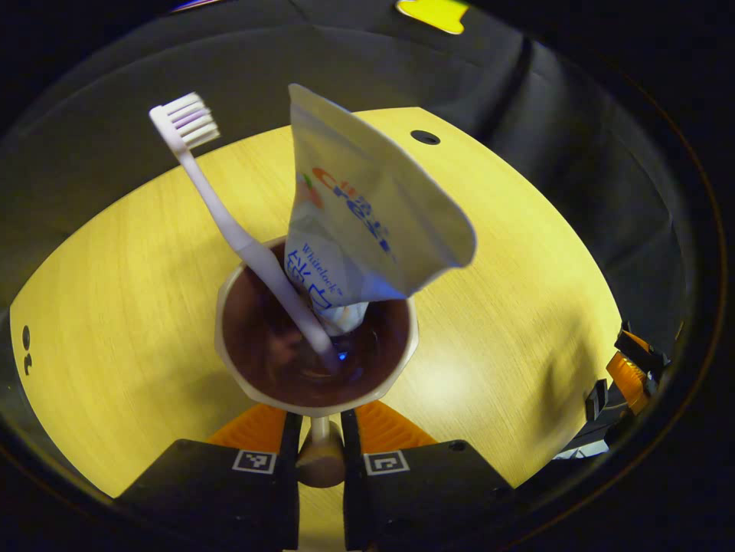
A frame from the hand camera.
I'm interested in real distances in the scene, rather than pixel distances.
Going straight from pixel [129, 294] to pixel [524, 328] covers 15.6 inches.
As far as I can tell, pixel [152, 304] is 6.1 inches from the camera.
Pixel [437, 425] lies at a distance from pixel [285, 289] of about 6.8 inches.
